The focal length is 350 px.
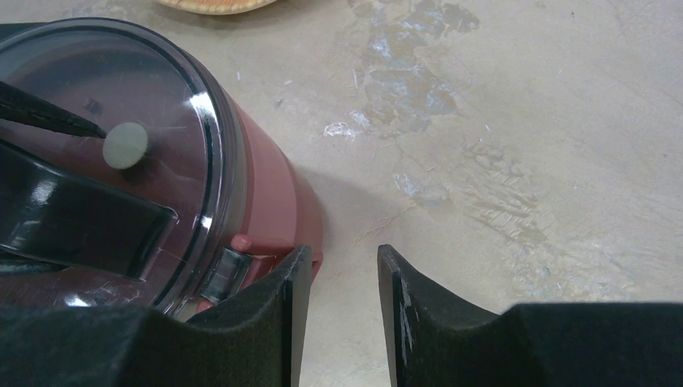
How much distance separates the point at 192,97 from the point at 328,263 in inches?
7.40

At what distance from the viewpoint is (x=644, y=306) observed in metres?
0.034

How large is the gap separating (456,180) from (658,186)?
15.1 centimetres

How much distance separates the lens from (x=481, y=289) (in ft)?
0.875

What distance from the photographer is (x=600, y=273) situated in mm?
257

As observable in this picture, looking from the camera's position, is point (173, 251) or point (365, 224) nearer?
point (173, 251)

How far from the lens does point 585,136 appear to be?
0.934ft

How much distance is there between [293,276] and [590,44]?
0.341 meters

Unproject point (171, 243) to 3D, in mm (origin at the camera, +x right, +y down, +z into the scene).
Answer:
(-59, 16, 117)

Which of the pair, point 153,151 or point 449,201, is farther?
point 449,201

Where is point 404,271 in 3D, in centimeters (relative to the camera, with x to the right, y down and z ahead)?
(1.8, 2.3, 10.9)

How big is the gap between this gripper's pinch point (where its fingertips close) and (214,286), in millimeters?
52

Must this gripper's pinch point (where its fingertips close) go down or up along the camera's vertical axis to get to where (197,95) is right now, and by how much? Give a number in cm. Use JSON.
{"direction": "up", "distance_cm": 7.4}

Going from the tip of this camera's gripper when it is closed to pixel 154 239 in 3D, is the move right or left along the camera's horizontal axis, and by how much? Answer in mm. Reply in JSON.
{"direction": "left", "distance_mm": 62}

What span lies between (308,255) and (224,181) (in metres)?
0.050

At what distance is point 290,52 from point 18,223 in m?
0.298

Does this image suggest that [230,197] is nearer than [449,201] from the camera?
Yes

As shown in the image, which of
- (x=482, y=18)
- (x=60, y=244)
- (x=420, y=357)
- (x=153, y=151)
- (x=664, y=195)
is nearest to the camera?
(x=420, y=357)

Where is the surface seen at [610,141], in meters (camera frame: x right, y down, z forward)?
(0.213, -0.045, 0.280)

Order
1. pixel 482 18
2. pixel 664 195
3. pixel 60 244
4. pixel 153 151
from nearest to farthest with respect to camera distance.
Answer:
pixel 60 244 → pixel 153 151 → pixel 664 195 → pixel 482 18

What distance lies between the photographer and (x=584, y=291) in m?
0.256

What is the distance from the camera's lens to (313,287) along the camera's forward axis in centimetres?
28.6

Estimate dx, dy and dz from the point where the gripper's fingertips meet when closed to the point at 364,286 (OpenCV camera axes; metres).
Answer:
(0.016, 0.036, 0.134)

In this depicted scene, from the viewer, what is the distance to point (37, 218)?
96 mm

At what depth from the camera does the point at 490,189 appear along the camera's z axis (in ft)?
0.935

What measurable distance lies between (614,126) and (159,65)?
327 mm

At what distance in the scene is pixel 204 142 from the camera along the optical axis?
125 mm
